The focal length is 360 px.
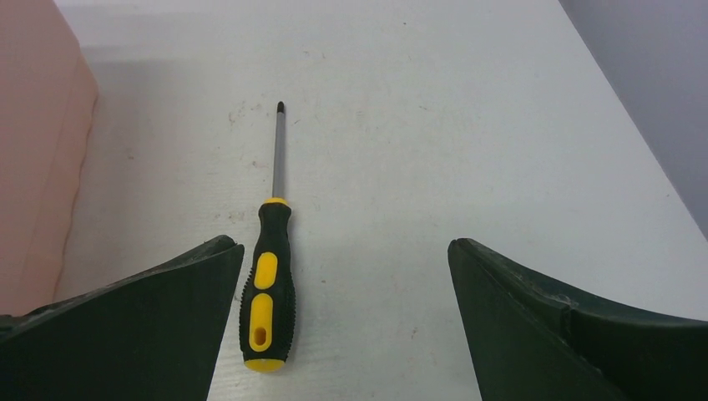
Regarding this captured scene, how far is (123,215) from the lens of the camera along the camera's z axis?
0.24 metres

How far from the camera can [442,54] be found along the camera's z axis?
0.34 meters

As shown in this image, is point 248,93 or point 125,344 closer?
point 125,344

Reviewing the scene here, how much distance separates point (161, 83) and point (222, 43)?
68 mm

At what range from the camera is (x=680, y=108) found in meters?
0.30

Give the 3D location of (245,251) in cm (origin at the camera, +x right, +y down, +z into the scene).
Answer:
(-6.9, 3.4, 23.6)

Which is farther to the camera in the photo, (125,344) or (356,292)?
(356,292)

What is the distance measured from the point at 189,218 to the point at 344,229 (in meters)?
0.11

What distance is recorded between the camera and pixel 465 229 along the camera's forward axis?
251mm

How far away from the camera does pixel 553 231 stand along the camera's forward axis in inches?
9.96

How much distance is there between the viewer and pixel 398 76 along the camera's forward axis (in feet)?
1.05

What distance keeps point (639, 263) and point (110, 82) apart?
16.96 inches

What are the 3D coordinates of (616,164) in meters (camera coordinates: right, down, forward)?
(0.211, -0.028, 0.284)

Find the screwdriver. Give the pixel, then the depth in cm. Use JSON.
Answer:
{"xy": [272, 238], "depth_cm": 22.0}

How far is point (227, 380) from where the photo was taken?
0.652 feet

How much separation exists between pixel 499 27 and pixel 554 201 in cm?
20.1

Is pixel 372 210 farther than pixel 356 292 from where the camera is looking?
Yes

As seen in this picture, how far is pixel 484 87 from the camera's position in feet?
1.05
